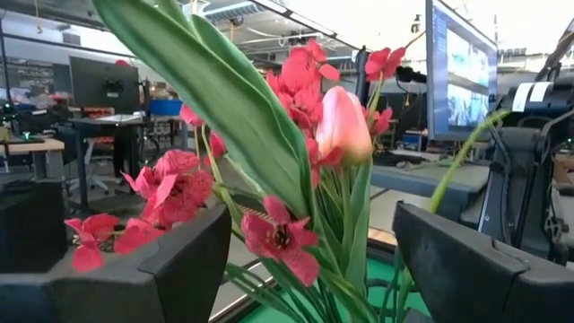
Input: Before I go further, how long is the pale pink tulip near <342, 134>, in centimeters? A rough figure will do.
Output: 4 cm.
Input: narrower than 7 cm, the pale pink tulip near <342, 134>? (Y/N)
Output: Y.
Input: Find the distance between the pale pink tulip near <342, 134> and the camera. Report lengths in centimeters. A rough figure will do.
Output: 15 cm.
